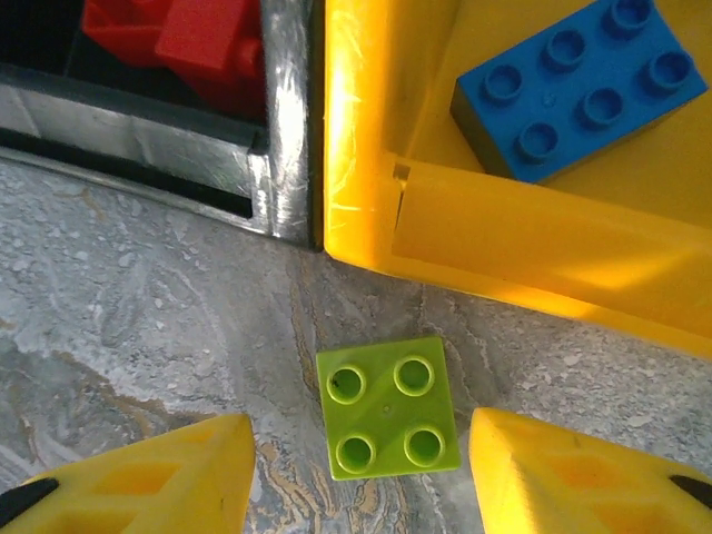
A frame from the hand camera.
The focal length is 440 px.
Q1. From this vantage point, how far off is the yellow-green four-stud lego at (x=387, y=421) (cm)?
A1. 10.3 centimeters.

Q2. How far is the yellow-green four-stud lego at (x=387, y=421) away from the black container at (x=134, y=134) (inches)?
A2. 3.4 inches.

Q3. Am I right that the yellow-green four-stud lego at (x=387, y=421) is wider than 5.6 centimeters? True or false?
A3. False.

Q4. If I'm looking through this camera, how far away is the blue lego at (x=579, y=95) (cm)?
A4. 10.1 centimeters.

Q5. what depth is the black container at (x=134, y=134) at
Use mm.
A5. 96 millimeters.

